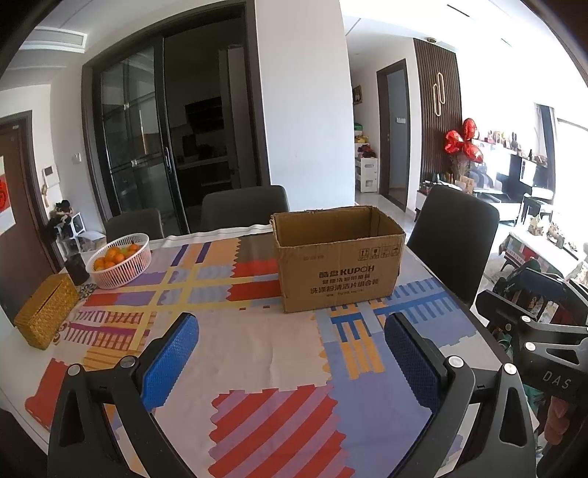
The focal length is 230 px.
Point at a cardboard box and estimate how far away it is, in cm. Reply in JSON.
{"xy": [336, 265], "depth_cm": 37.9}
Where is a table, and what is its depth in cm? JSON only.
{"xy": [257, 346], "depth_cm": 36.6}
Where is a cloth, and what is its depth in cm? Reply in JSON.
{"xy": [265, 415], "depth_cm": 25.2}
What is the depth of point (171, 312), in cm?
44.3
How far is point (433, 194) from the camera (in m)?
0.81
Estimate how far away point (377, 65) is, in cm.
245.6
